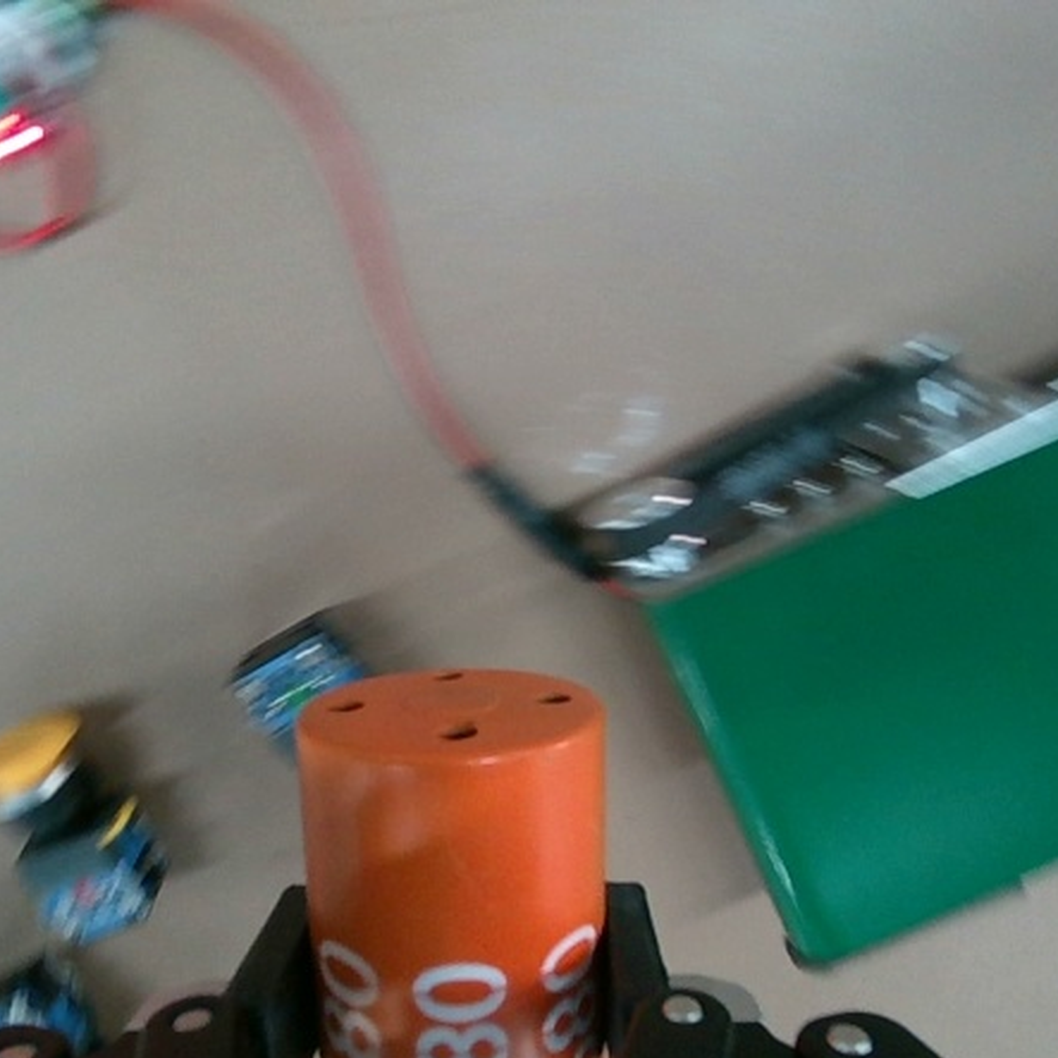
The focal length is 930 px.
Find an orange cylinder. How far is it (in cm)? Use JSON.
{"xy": [454, 786], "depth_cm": 11.2}
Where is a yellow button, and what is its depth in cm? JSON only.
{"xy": [8, 765], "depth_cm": 31.2}
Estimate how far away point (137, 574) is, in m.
0.32
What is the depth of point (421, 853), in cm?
11.5
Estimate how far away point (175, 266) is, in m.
0.29
